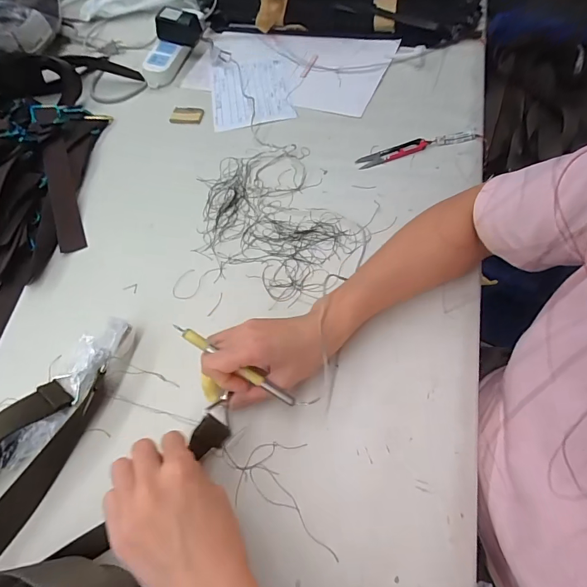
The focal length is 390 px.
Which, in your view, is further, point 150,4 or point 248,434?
point 150,4

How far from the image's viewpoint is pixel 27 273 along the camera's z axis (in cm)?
52.8

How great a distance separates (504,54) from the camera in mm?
1106

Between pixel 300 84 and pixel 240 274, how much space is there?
0.443 metres

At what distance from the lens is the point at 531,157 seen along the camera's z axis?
2.777 ft

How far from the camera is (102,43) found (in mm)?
852

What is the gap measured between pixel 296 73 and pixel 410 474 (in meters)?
0.710

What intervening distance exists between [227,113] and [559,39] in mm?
1050

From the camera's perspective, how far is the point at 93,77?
2.525 feet

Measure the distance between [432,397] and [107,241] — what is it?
0.468 meters

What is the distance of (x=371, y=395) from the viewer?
0.392 meters

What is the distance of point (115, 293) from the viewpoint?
0.501 meters

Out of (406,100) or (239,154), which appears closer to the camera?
(239,154)

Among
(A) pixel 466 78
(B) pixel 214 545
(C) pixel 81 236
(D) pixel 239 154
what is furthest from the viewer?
(A) pixel 466 78

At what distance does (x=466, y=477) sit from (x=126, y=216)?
1.785 ft

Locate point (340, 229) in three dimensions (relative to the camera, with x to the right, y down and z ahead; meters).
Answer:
(0.062, -0.085, 0.520)

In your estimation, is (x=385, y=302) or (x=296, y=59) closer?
(x=385, y=302)

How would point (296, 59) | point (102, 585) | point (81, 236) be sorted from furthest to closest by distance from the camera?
point (296, 59) → point (81, 236) → point (102, 585)

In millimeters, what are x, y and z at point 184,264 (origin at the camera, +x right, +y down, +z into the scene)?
(-143, -39, 517)

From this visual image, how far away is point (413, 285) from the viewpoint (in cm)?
42.2

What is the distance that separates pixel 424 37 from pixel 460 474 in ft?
2.577

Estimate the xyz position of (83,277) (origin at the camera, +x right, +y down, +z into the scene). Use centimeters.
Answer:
(-27.7, -2.2, 51.8)

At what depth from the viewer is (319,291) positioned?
0.472 metres
